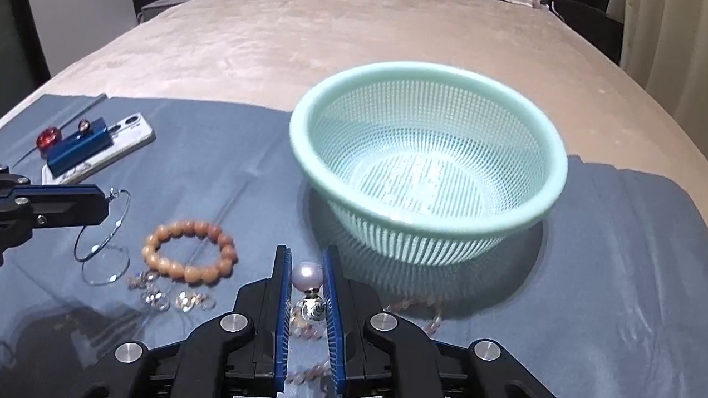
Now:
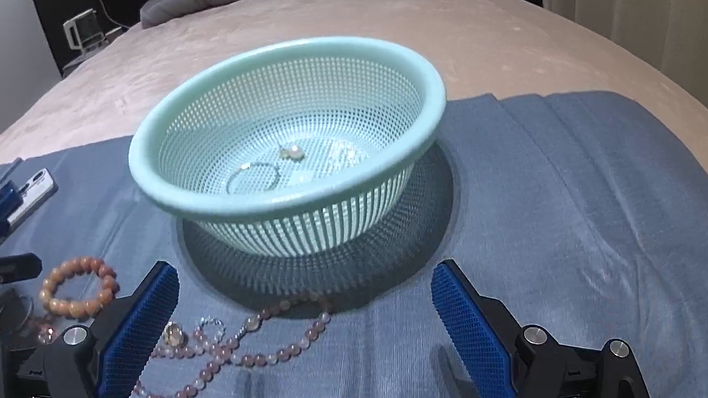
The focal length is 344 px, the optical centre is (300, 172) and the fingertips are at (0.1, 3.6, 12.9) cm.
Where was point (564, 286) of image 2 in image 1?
[605, 335]
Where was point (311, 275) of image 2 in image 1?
[426, 283]
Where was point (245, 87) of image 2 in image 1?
[387, 94]
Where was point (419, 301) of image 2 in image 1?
[510, 322]
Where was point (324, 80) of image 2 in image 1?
[452, 108]
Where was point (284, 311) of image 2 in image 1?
[403, 309]
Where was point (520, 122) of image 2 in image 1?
[597, 187]
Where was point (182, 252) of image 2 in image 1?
[310, 237]
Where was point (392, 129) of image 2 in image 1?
[503, 171]
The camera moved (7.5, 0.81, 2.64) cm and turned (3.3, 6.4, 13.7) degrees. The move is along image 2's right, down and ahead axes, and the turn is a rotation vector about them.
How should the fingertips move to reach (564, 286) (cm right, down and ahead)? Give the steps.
Match in image 1: (605, 335)
Lens distortion: too large to triangulate
Depth by eye ~ 14.2 cm
Right of the camera ~ 14.8 cm
Down from the camera ~ 6.4 cm
Offset = (right, down, depth) - fingertips = (14.8, 6.4, 14.2) - (0.1, 3.6, 12.9) = (14.7, 2.8, 1.3) cm
Between the fingers? no
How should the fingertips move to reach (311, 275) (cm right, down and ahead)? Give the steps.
Match in image 1: (426, 283)
Lens distortion: too large to triangulate
Depth by eye ~ 19.7 cm
Right of the camera ~ 0.7 cm
Down from the camera ~ 6.1 cm
Offset = (right, down, depth) - fingertips = (0.7, 6.1, 19.7) - (0.1, 3.6, 12.9) = (0.6, 2.5, 6.8) cm
Between the fingers? no
